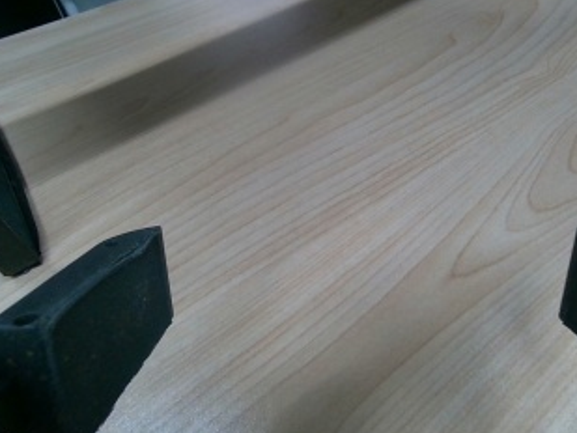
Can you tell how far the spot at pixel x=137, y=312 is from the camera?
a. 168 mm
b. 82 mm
b
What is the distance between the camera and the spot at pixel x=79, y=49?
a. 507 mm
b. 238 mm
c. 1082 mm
a
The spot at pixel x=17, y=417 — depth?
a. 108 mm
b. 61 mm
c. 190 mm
b
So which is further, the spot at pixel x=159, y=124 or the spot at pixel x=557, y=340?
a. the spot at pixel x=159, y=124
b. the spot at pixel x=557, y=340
a
